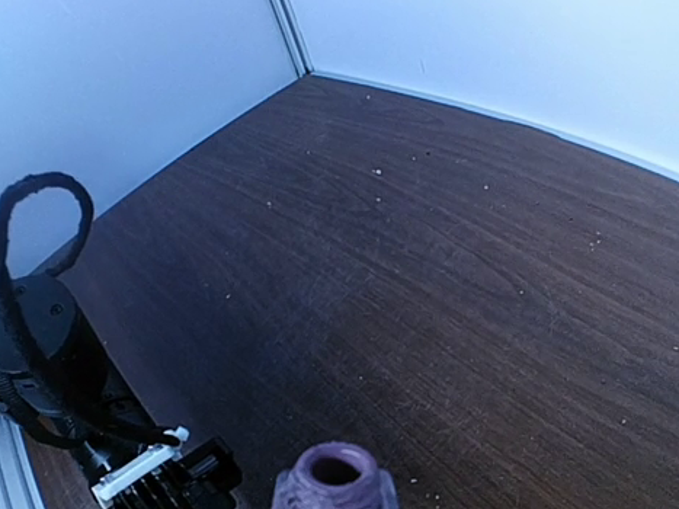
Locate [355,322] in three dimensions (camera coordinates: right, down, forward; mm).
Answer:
(15, 61, 445)

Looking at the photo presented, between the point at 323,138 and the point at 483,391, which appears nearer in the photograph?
the point at 483,391

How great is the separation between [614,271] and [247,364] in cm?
34.9

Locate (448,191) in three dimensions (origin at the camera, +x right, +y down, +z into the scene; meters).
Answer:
(0.122, -0.071, 0.541)

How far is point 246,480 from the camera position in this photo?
0.356 meters

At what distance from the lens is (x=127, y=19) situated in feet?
2.294

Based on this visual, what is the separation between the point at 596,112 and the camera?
52.8 cm

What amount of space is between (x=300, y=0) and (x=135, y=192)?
1.472ft

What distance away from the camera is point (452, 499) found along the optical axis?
1.004 feet

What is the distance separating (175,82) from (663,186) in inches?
30.01

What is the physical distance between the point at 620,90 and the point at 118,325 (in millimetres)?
642

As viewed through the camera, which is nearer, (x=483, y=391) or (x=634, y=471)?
(x=634, y=471)

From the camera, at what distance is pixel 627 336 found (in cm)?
35.4

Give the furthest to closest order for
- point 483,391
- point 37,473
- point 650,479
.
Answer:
point 37,473 > point 483,391 > point 650,479

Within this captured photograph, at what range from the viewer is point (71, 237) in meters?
0.777

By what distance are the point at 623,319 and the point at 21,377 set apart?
0.424 m

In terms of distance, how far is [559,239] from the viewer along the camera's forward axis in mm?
448

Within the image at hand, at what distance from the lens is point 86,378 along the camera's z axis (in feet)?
0.728

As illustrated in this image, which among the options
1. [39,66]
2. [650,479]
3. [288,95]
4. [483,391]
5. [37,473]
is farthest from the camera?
[288,95]

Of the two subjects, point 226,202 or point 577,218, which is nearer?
point 577,218

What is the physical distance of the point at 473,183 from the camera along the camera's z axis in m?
0.542

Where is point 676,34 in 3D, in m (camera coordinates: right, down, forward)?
(0.342, -0.228, 0.388)

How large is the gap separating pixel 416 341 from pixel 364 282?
3.51 inches
